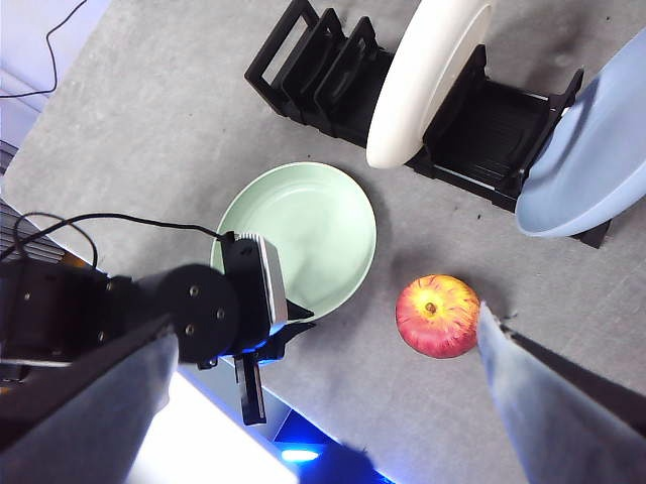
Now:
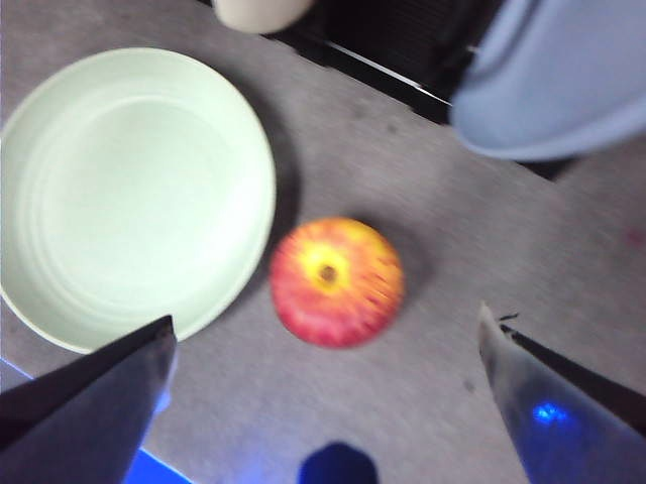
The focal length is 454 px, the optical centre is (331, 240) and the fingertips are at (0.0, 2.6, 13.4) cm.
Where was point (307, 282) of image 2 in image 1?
[418, 313]
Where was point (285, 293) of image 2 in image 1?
[404, 319]
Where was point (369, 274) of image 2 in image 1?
[456, 308]
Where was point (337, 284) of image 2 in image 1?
[436, 313]
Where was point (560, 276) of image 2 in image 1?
[602, 313]
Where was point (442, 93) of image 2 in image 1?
[511, 193]
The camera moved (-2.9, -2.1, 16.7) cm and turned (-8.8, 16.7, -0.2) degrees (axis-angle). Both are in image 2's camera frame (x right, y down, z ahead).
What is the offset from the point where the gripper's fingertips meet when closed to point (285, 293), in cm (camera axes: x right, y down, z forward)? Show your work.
Same point in image 1: (404, 319)
Lens distortion: small
Without the rotation = (404, 319) rotated by (8.8, -16.7, 0.2) degrees = (270, 248)
Disparity in y = 248 − 293 = -45 px
Pixels from centre = 248 − 240 = 8 px
Depth = (focal length × move down − pixels from centre × move ahead) / disparity = (454 × (-2.1) − 8 × 16.7) / (-45) = (-953.4 − 133.6) / (-45) = -1087 / (-45) = 24.2 cm
Right of the camera = (x − centre x) × depth / focal length = (285 − 331) × 24.2 / 454 = -2.5 cm
Down from the camera = (y − centre y) × depth / focal length = (293 − 240) × 24.2 / 454 = 2.8 cm
Offset = (right, down, depth) − fingertips = (-2.5, 2.8, 24.2) − (0.0, 2.6, 13.4) = (-2.5, 0.2, 10.8) cm
Would closing now pinch that exact spot? no
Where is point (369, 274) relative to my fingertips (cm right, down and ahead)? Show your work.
Same point in image 1: (456, 308)
Lens distortion: small
Without the rotation = (456, 308) rotated by (8.8, -16.7, 0.2) degrees = (320, 236)
Disparity in x = 320 − 369 = -49 px
Pixels from centre = 320 − 331 = -11 px
Depth = (focal length × move right − pixels from centre × move ahead) / disparity = (454 × (-2.9) − (-11) × 16.7) / (-49) = (-1316.6 − (-183.7)) / (-49) = -1132.9 / (-49) = 23.1 cm
Right of the camera = (x − centre x) × depth / focal length = (369 − 331) × 23.1 / 454 = 1.9 cm
Down from the camera = (y − centre y) × depth / focal length = (274 − 240) × 23.1 / 454 = 1.7 cm
Offset = (right, down, depth) − fingertips = (1.9, 1.7, 23.1) − (0.0, 2.6, 13.4) = (1.9, -0.9, 9.7) cm
Would closing now pinch that exact spot? no
